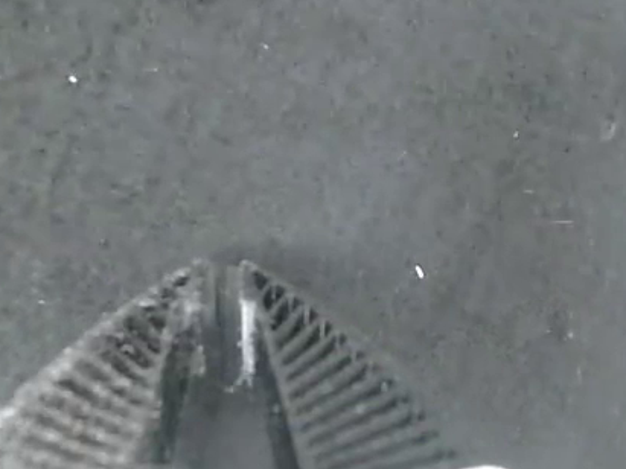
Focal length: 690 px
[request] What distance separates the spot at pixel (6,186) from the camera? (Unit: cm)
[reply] approx. 11.6 centimetres
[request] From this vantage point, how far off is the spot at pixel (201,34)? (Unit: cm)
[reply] approx. 12.5 centimetres
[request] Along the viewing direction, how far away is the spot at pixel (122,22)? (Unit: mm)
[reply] approx. 120 millimetres
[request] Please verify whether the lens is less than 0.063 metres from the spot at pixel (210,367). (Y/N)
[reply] N
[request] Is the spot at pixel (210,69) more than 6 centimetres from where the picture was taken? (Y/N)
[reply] Y
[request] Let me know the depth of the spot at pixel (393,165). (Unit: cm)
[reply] approx. 14.0 centimetres
